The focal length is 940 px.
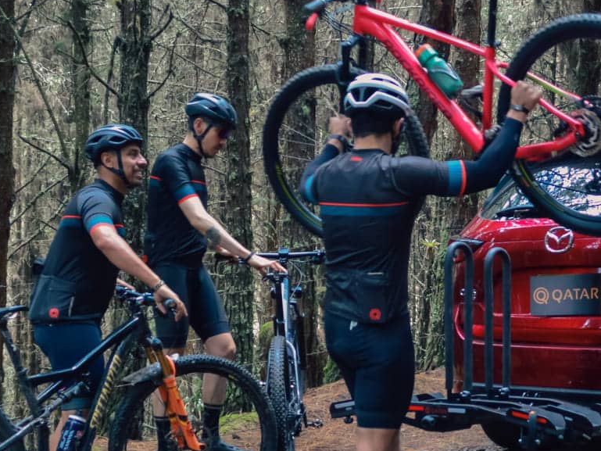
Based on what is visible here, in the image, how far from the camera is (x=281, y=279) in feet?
17.1

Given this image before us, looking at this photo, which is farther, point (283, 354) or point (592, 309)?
point (283, 354)

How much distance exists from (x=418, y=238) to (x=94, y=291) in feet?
32.5

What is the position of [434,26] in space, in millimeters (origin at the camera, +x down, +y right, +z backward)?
(-1686, 1145, -8041)

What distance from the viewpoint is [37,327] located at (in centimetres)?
491

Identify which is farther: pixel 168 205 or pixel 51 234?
pixel 51 234

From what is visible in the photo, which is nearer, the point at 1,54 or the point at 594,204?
the point at 594,204

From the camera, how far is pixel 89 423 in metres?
4.66

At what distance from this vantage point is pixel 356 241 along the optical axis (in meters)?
3.61

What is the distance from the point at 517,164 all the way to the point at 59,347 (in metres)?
2.41

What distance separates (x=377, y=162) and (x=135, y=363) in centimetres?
356

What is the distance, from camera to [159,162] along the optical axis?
538 cm

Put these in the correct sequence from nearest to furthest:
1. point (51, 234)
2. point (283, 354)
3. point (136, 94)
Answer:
point (283, 354)
point (136, 94)
point (51, 234)

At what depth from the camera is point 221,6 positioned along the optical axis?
9.09 meters

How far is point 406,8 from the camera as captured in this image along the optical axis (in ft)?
46.5

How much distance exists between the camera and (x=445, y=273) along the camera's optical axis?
4.29 m

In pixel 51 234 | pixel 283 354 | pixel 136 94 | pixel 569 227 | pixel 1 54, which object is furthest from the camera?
pixel 51 234

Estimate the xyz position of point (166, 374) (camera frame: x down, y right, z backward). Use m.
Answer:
(0.75, -0.67, -4.81)

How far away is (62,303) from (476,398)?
2096 millimetres

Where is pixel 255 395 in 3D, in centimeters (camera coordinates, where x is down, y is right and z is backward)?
(89, -23, -493)

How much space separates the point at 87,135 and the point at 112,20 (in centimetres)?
685

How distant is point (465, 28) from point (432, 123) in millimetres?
969

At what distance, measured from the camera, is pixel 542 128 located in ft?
36.4
